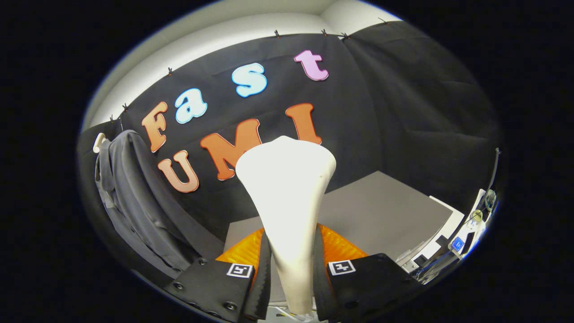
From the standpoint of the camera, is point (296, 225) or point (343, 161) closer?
point (296, 225)

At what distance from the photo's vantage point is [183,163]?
2.547 ft

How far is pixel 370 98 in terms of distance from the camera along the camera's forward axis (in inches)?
36.27

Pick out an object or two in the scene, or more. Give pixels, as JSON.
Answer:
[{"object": "dark grey garment", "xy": [134, 202]}, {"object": "white garment steamer", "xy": [287, 198]}, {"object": "white hanger", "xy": [99, 142]}]

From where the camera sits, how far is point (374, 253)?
188mm

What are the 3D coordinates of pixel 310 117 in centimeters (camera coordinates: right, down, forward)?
(12.4, -34.9, 89.5)

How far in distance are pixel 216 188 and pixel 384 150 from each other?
1.343 m

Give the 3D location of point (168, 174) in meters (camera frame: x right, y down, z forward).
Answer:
(-0.903, 0.091, 0.765)

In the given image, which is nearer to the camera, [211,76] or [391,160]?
[211,76]

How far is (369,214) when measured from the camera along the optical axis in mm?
297

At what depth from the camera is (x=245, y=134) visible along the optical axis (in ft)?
2.726

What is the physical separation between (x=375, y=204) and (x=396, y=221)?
0.302ft

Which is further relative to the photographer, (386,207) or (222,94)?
(222,94)

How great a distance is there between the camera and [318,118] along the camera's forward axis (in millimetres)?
909

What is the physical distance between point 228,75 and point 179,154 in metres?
0.673

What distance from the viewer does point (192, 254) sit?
223 mm

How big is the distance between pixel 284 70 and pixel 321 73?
0.259 meters

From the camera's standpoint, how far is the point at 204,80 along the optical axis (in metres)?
0.637
